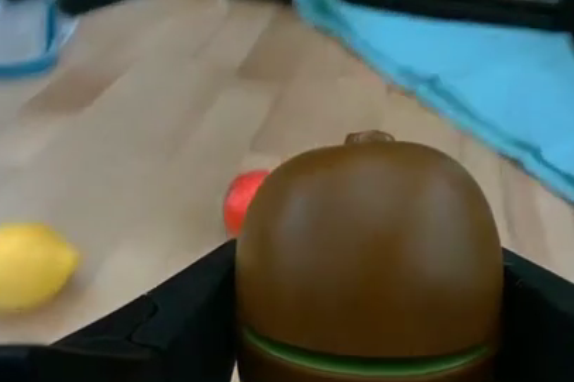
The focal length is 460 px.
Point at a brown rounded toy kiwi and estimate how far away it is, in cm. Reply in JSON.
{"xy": [367, 278], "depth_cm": 7.3}
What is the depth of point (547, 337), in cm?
7.2
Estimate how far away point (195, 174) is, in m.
0.318
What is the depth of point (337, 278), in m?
0.074
